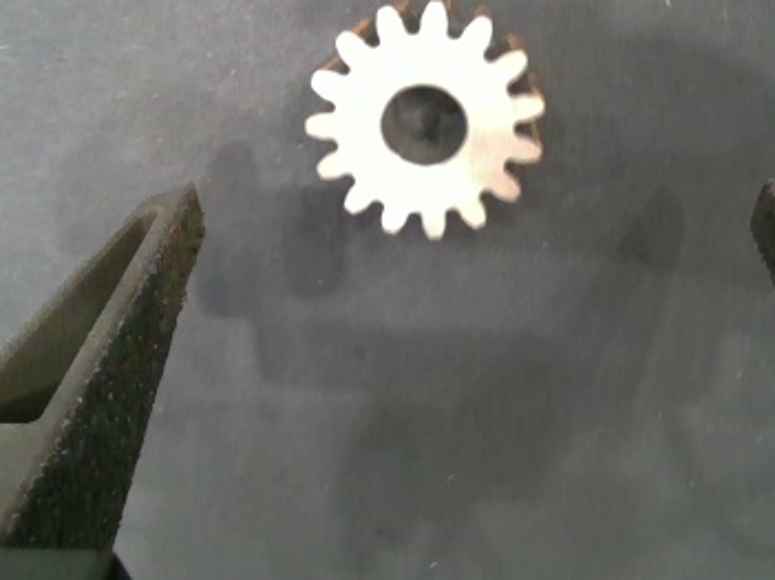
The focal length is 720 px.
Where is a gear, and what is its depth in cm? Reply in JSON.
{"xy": [425, 58], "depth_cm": 12.1}
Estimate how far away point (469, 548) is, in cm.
19.5
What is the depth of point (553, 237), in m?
0.158
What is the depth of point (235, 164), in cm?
15.9
